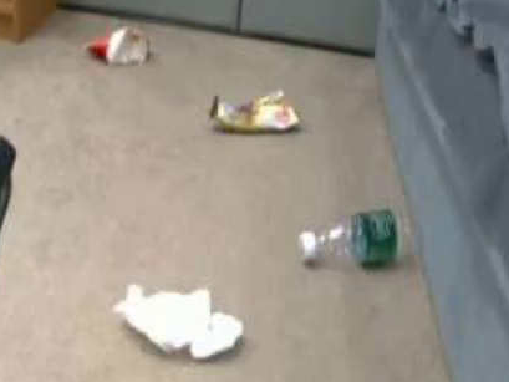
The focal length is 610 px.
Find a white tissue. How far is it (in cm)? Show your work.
Pixel: (179, 321)
Endpoints: (123, 320), (243, 327)
Span in pixels = sqrt((243 - 123)^2 + (327 - 320)^2) = 120 px
True span ≈ 14.8 cm
Distance = focal length * true span / span in pixels = 610 * 14.8 / 120 = 75.2 cm
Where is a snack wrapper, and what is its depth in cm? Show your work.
Pixel: (254, 112)
Endpoints: (210, 117), (295, 111)
Span in pixels = sqrt((295 - 210)^2 + (117 - 111)^2) = 85 px
True span ≈ 18.3 cm
Distance = focal length * true span / span in pixels = 610 * 18.3 / 85 = 131.3 cm
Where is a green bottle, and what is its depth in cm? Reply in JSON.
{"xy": [355, 237], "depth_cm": 89.1}
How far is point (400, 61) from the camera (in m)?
1.207
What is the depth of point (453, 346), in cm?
70.3
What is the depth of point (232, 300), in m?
0.807
